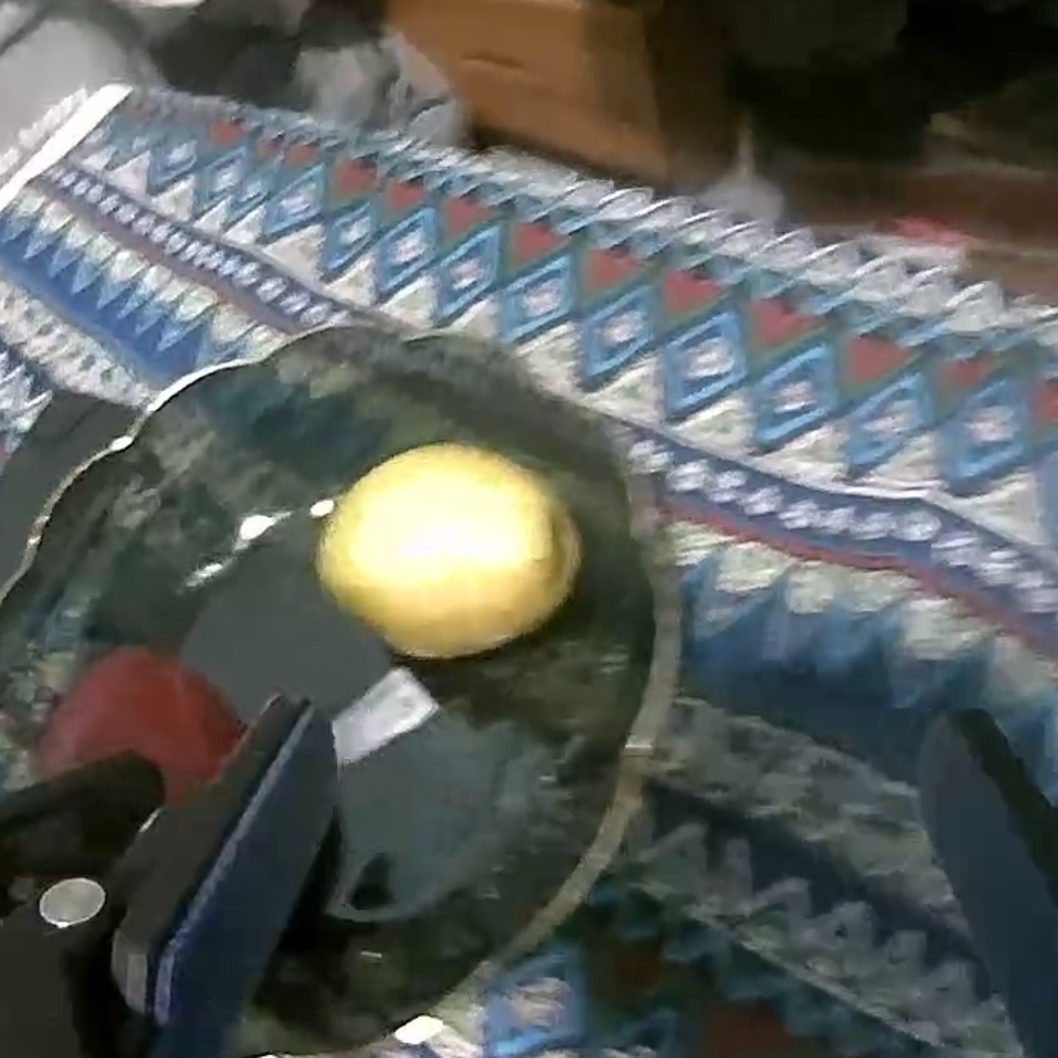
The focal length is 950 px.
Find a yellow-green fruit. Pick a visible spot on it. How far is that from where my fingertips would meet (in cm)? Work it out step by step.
Where the fingertips would meet: pixel (630, 734), depth ≈ 12.9 cm
Yellow-green fruit: pixel (454, 551), depth ≈ 25.2 cm
Forward = object depth − fingertip depth = 25.2 − 12.9 = 12.3 cm
Right of the fingertips ≈ -4.7 cm
Down from the fingertips ≈ -1.6 cm
Distance = √(forward² + right² + down²) = √(12.3² + (-4.7)² + (-1.6)²) = 13.3 cm
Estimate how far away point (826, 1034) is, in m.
0.200
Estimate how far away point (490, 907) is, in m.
0.213
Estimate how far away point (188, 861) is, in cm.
7.8
